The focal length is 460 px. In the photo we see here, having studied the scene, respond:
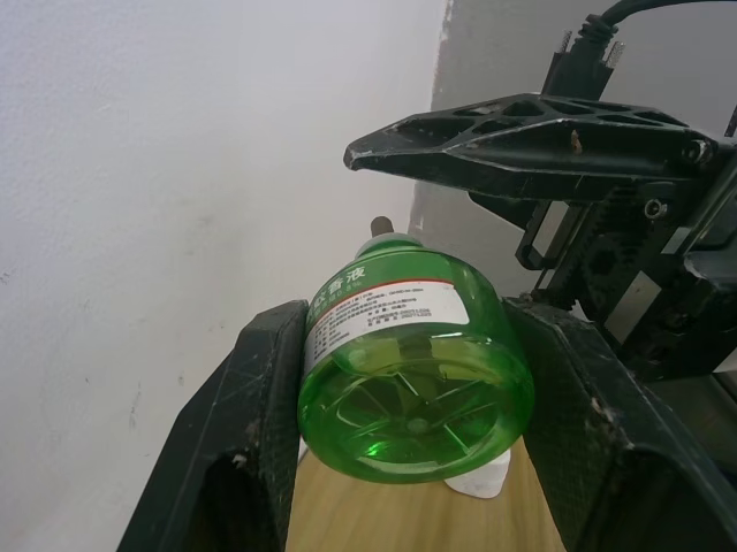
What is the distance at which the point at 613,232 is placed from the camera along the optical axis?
4.48 inches

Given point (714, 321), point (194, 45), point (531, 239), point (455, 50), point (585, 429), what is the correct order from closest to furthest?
1. point (585, 429)
2. point (714, 321)
3. point (531, 239)
4. point (194, 45)
5. point (455, 50)

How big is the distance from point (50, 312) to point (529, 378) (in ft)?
0.683

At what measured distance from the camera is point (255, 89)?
1.016ft

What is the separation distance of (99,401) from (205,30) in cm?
20.9

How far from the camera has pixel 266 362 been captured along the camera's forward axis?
0.069 metres

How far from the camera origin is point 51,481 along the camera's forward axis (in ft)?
0.718

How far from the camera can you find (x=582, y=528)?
0.065m

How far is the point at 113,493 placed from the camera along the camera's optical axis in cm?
26.0

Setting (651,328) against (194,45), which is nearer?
(651,328)

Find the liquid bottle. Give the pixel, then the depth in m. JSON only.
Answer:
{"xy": [409, 369], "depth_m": 0.070}

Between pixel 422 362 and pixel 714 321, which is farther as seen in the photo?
pixel 714 321

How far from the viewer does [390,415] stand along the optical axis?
0.251 ft

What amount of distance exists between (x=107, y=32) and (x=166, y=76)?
0.122 feet

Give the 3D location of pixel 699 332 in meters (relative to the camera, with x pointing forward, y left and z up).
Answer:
(0.106, -0.078, -0.014)

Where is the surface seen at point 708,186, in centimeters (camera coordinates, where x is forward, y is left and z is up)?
(9.7, -7.4, 1.8)

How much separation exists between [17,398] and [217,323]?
0.451ft

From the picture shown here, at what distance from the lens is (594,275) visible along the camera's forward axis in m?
0.123
